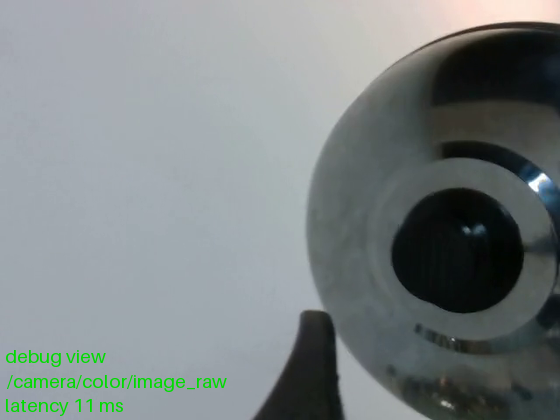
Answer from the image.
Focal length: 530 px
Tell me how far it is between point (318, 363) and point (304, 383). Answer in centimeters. 0.7 cm
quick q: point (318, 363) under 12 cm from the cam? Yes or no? yes
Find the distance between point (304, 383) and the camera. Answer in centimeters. 8.2 cm
